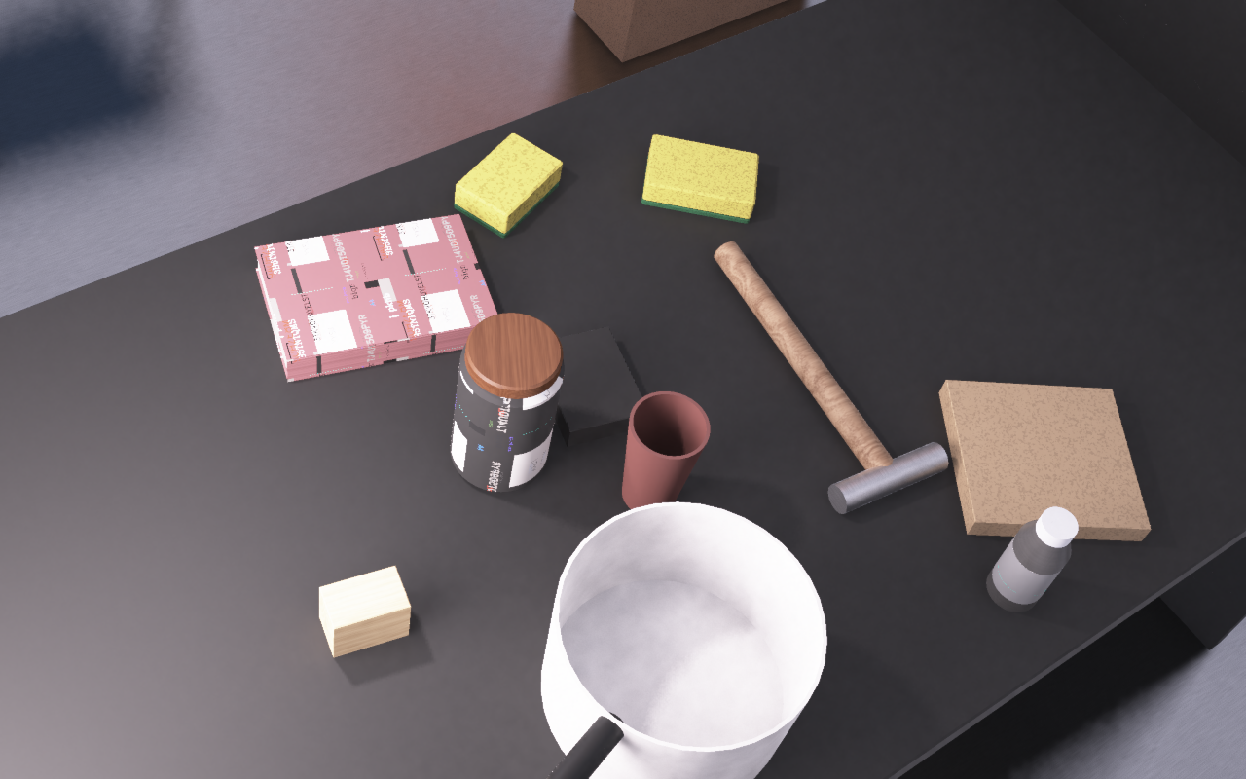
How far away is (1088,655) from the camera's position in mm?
2004

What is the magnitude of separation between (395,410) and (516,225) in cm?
24.0

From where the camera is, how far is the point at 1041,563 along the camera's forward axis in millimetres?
1250

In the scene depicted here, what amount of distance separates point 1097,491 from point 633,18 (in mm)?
1327

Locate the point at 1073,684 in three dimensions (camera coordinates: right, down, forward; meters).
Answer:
(0.569, 0.372, 1.976)

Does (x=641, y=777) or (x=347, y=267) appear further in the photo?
(x=347, y=267)

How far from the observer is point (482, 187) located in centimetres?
145.6

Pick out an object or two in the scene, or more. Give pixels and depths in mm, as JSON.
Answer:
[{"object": "bottle", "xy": [1032, 560], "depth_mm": 1252}, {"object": "box", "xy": [1042, 459], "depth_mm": 1382}]

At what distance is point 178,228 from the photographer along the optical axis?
2186mm

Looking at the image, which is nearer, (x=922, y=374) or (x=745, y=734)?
(x=745, y=734)

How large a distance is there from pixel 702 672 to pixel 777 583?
0.096 meters

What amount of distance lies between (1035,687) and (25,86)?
1652 millimetres

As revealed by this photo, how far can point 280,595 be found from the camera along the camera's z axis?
47.97 inches

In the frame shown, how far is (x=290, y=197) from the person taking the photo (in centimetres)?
225.0

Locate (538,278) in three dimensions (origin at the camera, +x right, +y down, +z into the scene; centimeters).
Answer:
(-7.8, -10.2, 144.4)

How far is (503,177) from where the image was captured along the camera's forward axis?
4.813 ft

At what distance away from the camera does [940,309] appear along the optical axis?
1498mm
